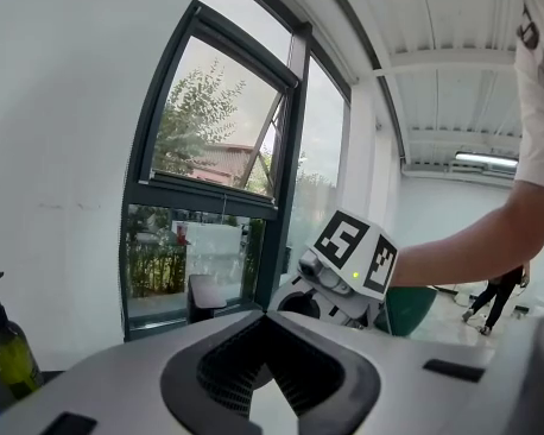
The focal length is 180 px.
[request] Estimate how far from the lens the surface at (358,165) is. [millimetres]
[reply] 1504 millimetres
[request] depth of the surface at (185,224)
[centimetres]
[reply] 78.8 centimetres
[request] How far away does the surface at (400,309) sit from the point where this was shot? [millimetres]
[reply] 1508 millimetres
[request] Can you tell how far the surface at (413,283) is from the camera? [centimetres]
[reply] 21.0 centimetres
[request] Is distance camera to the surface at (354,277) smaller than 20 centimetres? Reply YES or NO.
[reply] YES
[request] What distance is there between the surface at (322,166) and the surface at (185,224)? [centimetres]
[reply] 130.7 centimetres
